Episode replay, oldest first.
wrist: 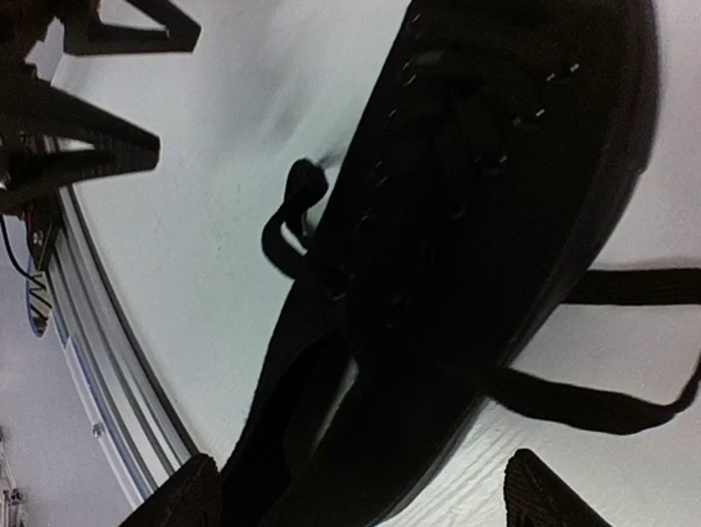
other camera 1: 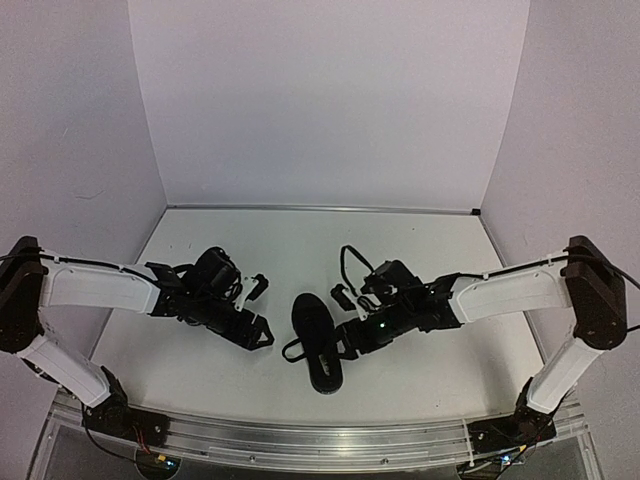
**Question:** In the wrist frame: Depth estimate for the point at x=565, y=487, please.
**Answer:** 7.2 cm.

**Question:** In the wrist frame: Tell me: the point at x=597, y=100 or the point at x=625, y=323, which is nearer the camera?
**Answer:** The point at x=597, y=100.

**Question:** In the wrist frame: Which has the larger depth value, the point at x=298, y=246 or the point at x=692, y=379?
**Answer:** The point at x=298, y=246.

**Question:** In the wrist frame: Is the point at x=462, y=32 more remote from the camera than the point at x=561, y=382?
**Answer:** No.

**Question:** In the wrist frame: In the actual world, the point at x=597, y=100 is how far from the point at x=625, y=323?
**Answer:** 7.2 cm.

